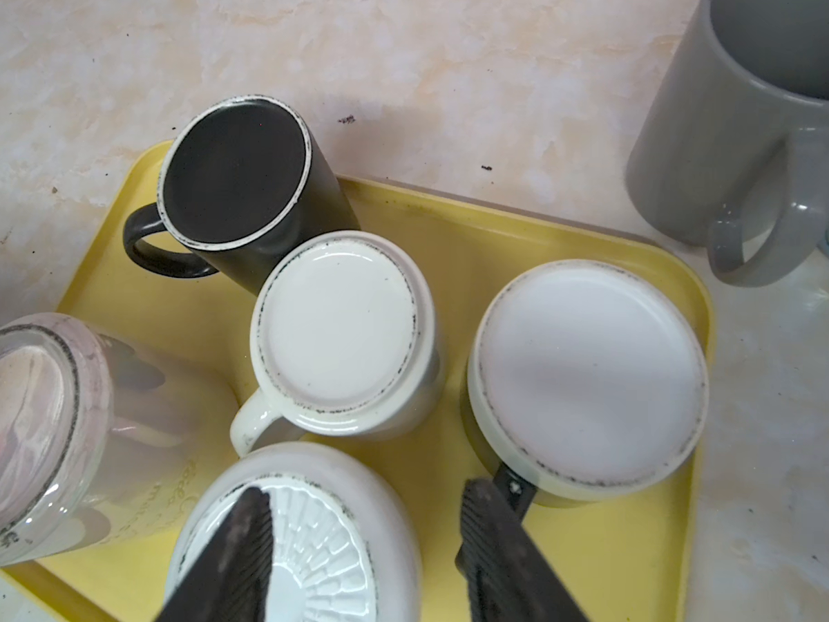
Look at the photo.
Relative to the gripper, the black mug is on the left.
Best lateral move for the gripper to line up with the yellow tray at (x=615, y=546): right.
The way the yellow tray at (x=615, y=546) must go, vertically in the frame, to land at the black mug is up.
